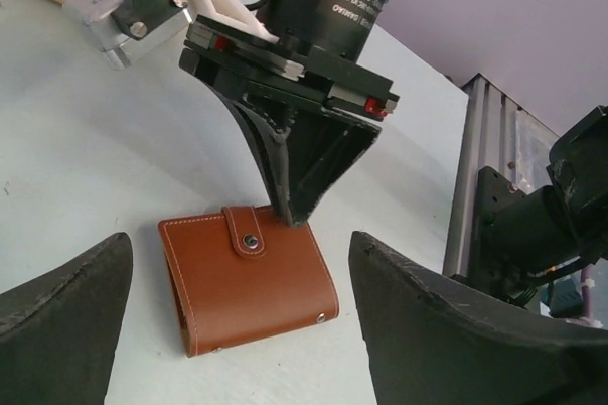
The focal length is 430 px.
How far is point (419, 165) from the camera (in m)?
0.428
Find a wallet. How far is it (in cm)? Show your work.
Pixel: (253, 286)
Edge pixels: (235, 207), (264, 337)
Span in the image = √((264 − 235)² + (337 − 207)²) = 133 px
Real span ≈ 8.1 cm
Depth = focal length × real span / span in the image = 430 × 8.1 / 133 = 26.2 cm
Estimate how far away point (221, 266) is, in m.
0.251
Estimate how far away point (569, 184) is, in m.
0.327
